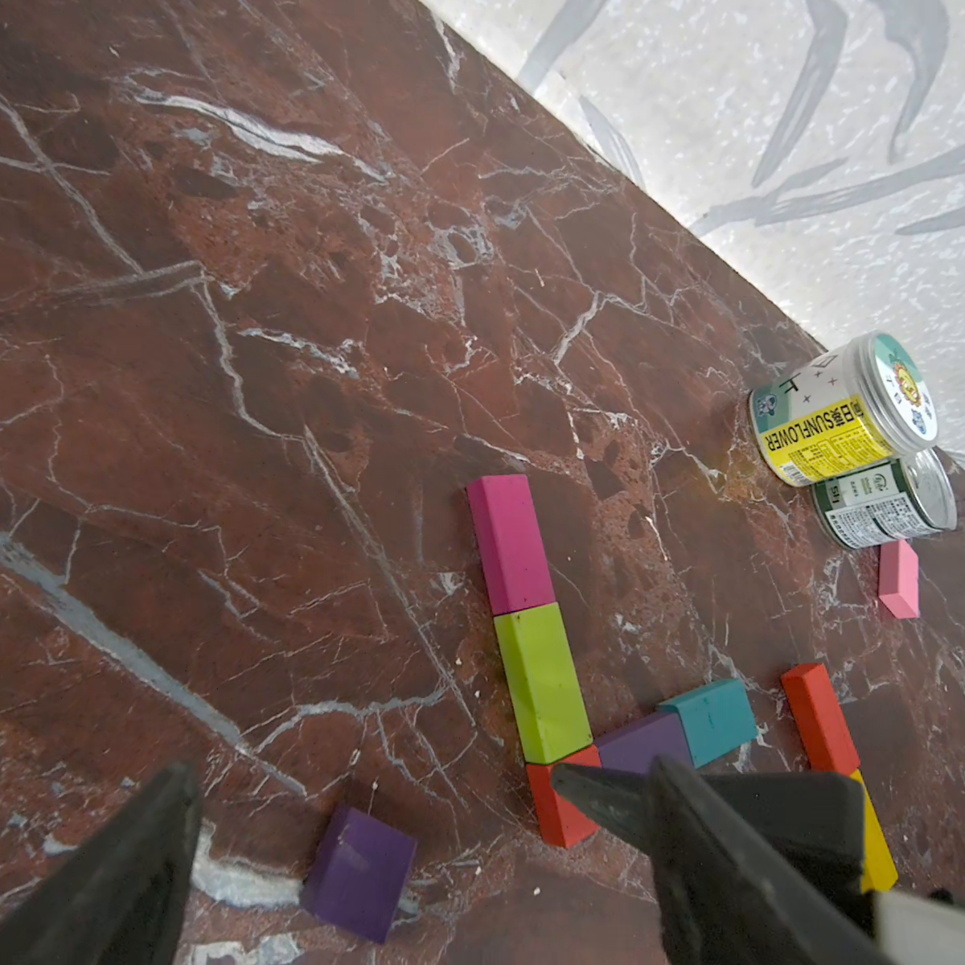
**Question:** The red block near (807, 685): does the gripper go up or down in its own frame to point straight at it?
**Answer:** down

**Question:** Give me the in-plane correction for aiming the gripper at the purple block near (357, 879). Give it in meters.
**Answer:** left: 0.021 m, down: 0.103 m

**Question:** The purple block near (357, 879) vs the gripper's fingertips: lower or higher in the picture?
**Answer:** lower

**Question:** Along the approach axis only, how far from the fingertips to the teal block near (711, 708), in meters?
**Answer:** approximately 0.142 m

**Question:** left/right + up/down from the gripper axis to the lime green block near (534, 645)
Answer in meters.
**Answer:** right: 0.051 m, down: 0.082 m

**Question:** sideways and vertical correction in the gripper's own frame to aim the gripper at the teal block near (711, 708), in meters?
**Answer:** right: 0.154 m, down: 0.142 m

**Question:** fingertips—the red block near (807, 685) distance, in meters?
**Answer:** approximately 0.346 m

